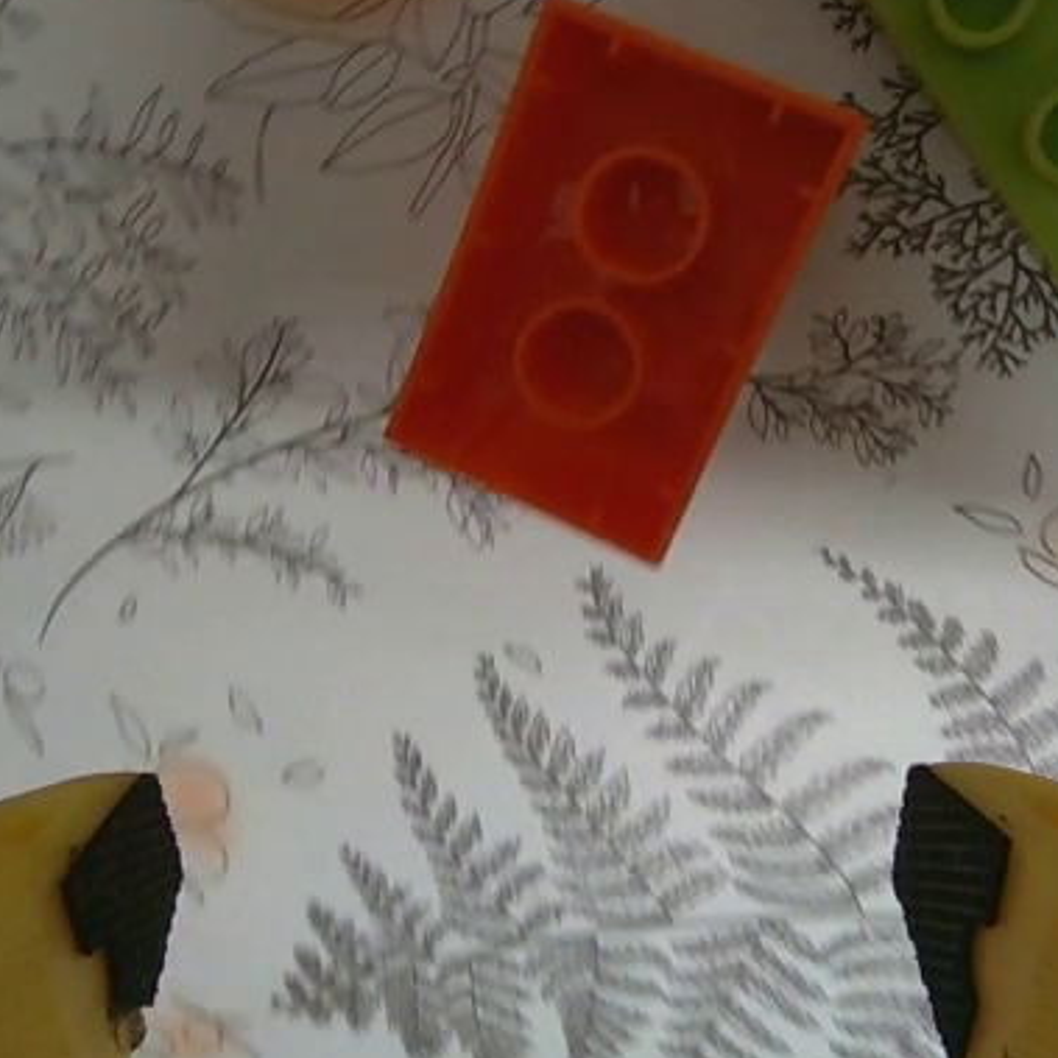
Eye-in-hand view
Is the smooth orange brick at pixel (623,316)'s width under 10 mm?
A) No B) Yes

A) No

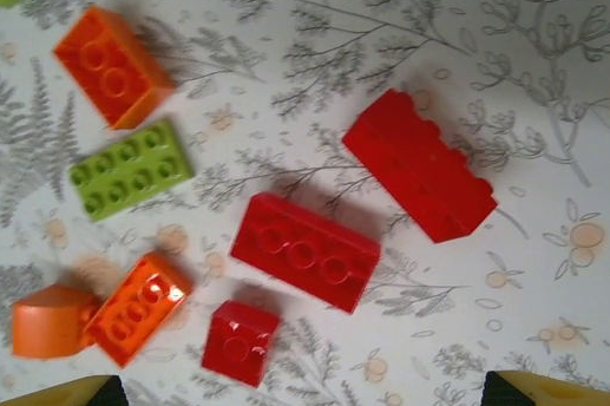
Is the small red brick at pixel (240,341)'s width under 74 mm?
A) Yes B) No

A) Yes

